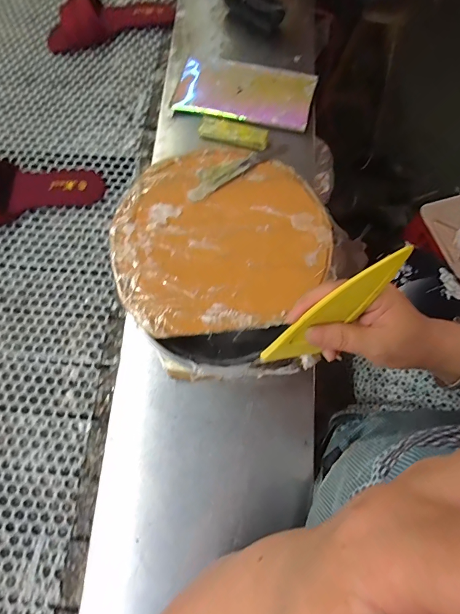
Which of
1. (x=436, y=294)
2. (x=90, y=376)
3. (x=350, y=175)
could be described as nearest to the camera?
(x=90, y=376)

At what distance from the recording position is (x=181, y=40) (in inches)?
25.00

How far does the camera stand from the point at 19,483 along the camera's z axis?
1.453 feet

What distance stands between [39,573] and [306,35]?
86.6cm

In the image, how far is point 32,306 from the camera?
1.695 ft

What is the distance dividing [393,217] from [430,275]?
87.9 centimetres

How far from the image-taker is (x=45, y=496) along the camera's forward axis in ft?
1.436

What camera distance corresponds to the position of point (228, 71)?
59.5 cm

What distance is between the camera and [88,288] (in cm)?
51.8

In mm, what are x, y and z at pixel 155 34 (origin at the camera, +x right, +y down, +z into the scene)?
(-139, -507, 682)

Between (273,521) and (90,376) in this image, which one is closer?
(273,521)

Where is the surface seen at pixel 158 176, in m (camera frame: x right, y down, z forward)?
(-0.087, -0.159, 0.445)

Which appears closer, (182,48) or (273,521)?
(273,521)

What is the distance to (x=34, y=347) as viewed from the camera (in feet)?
1.621

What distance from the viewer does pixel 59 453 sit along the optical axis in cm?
45.3

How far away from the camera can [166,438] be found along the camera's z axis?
0.422 meters

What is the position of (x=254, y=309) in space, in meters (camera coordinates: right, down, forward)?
(0.026, 0.003, 0.389)

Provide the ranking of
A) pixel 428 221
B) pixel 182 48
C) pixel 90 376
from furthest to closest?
pixel 428 221, pixel 182 48, pixel 90 376

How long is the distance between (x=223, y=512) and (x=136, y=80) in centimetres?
68.5

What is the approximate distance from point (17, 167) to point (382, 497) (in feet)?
2.218

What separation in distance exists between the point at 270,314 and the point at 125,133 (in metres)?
0.418

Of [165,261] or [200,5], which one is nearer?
[165,261]

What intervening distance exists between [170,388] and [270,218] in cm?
23.4
